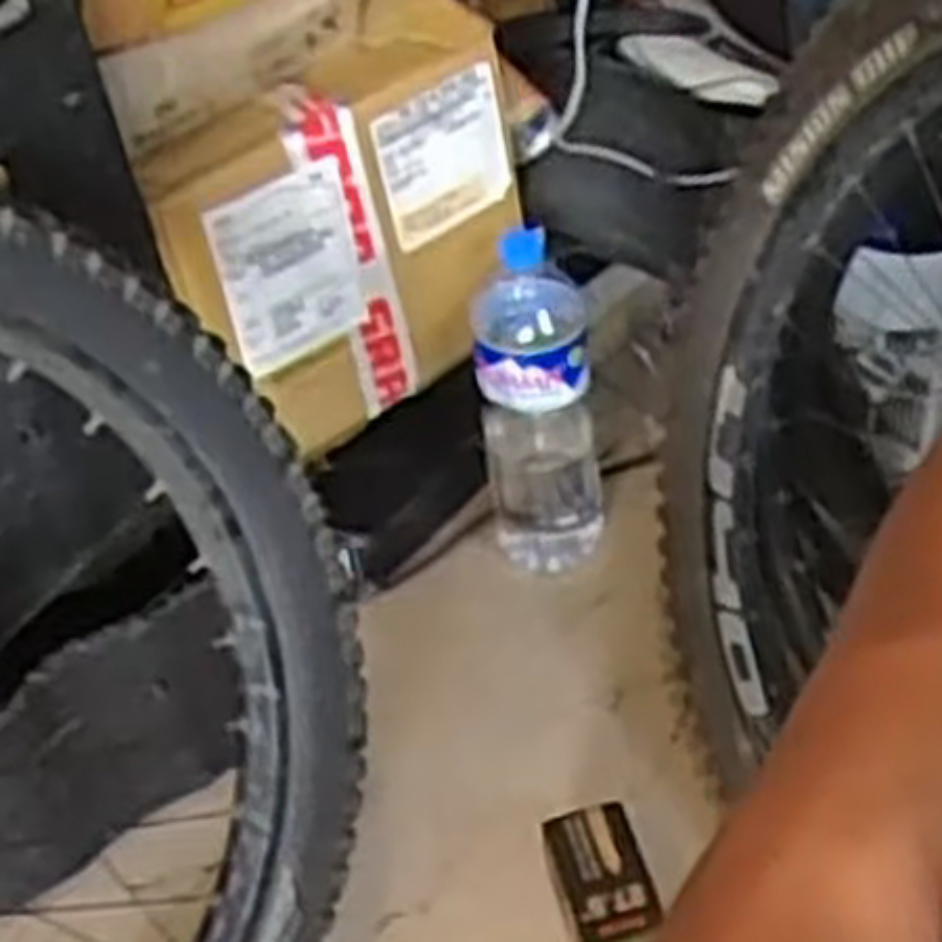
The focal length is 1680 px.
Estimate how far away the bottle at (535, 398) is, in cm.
132.8
